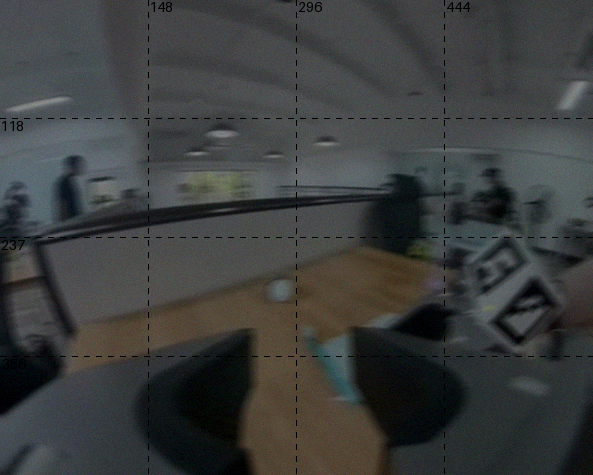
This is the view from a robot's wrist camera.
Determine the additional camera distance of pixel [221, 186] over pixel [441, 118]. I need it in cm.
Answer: ~237 centimeters
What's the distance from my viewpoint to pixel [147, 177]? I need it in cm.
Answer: ~553 centimeters
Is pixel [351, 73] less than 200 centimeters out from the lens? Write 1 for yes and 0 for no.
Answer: 0
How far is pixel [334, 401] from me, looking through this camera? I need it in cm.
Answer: ~26 centimeters
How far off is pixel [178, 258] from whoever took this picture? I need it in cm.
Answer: ~53 centimeters
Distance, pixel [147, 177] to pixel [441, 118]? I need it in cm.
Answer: ~895 centimeters
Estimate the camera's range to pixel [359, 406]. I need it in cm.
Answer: ~25 centimeters
